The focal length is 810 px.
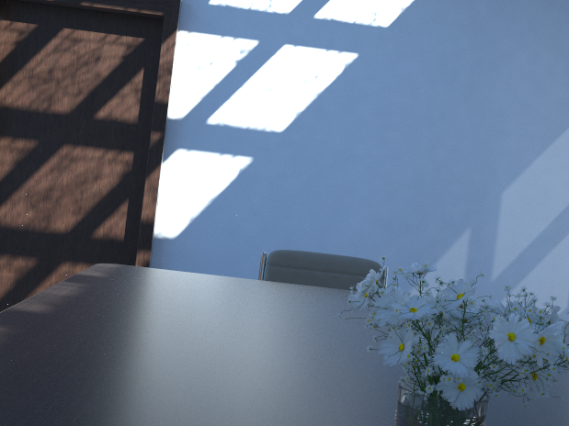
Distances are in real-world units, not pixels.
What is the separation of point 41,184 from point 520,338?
5.44 m

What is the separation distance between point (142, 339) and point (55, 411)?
0.61m

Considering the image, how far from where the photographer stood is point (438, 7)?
5.96m

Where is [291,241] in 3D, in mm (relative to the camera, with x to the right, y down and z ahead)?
(55, 212, 5988)

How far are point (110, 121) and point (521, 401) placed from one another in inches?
187

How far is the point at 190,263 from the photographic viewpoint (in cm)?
597

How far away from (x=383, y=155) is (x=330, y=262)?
8.52 feet

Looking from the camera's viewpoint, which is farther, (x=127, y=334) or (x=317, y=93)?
(x=317, y=93)

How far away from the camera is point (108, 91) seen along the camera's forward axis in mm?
5959

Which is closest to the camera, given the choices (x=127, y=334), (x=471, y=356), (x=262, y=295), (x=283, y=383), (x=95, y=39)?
(x=471, y=356)

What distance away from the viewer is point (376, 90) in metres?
5.97

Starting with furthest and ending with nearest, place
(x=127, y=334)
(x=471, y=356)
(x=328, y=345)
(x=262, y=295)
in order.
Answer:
(x=262, y=295), (x=328, y=345), (x=127, y=334), (x=471, y=356)

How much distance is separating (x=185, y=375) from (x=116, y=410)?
0.29m

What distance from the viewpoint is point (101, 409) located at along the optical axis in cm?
129

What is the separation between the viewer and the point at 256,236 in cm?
598

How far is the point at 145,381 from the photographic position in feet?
4.89

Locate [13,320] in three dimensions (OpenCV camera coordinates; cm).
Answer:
(-62, 25, 190)

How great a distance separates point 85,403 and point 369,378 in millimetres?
644

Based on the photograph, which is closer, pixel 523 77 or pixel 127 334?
pixel 127 334

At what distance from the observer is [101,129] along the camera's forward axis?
5968 mm

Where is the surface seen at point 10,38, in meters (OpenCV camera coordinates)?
(-1.98, -1.27, 5.92)

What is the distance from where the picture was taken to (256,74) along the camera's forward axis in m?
5.93

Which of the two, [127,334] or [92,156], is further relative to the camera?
[92,156]
